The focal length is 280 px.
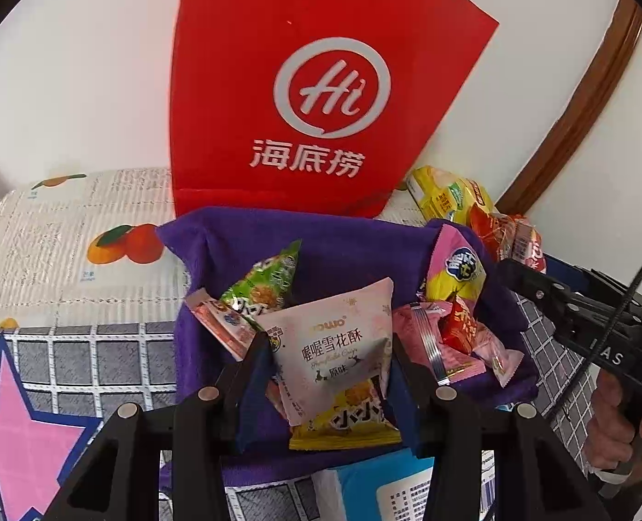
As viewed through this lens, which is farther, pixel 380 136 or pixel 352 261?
pixel 352 261

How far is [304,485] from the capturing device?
15.1cm

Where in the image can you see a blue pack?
[396,495]

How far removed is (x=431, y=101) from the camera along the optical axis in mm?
197

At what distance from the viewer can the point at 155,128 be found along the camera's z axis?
25.6 centimetres

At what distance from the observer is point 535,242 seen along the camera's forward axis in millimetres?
371

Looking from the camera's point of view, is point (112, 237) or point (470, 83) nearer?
point (112, 237)

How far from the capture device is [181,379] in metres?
0.148

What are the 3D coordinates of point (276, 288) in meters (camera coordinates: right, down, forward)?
(-0.030, 0.018, 0.185)

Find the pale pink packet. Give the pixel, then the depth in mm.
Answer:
[337,352], 107 mm

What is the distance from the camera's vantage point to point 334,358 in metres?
0.106

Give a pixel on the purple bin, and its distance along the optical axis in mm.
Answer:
(331, 243), 276 mm

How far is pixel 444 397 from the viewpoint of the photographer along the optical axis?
70 mm

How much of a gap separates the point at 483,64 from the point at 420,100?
240 millimetres

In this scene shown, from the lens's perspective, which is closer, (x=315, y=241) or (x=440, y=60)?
(x=440, y=60)

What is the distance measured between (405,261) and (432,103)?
0.171 metres

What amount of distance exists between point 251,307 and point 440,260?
0.190m

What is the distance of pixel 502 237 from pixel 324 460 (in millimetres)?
352

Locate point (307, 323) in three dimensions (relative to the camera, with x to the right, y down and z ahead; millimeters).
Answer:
(-5, 25, 108)

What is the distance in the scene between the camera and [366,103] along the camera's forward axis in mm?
188
